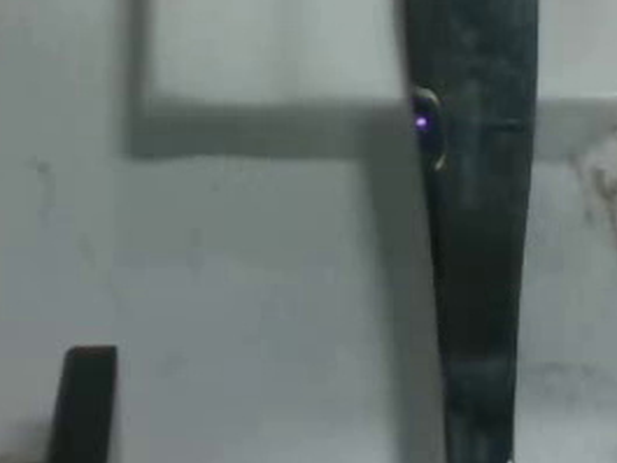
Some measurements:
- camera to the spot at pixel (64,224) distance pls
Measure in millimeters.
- About 204 millimetres
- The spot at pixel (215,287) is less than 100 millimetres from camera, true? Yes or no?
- No
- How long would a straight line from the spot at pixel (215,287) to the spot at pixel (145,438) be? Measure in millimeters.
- About 24 millimetres
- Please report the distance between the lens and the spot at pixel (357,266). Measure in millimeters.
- About 207 millimetres
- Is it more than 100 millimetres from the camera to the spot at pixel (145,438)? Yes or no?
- Yes
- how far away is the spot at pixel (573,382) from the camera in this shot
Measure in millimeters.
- About 209 millimetres
